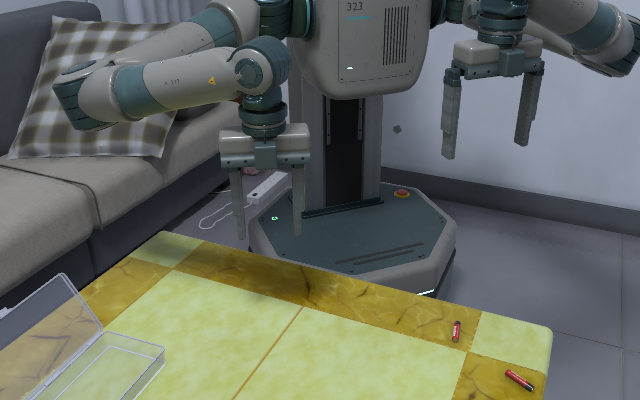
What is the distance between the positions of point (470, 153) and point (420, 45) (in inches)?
35.82

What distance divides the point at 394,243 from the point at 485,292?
0.420 m

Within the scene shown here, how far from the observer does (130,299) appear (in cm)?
101.3

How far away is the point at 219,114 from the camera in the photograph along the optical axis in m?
2.151

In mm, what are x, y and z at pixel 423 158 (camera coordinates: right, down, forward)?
(401, -161, 2247)

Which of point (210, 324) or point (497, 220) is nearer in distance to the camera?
point (210, 324)

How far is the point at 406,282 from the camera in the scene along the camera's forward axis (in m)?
1.429

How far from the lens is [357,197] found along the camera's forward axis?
1.681m

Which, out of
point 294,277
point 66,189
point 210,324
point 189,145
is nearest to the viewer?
point 210,324

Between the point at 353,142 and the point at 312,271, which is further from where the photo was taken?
the point at 353,142

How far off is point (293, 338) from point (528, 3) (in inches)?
24.05

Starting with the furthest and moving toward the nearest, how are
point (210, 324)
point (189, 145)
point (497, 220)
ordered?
point (497, 220)
point (189, 145)
point (210, 324)

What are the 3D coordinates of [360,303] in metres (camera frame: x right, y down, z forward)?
(0.070, 0.178, 0.996)

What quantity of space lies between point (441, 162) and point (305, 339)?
1441 mm

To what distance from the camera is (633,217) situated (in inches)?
78.71

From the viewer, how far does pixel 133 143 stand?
1.769 m

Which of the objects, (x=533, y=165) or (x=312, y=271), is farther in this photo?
(x=533, y=165)

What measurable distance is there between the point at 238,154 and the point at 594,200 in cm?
162.9

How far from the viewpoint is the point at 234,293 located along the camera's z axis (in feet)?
3.362

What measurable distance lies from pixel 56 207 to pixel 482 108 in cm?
142.5

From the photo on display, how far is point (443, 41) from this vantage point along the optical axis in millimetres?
2021

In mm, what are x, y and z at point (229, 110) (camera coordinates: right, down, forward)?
(-343, -339, 2198)

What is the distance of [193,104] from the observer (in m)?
0.833
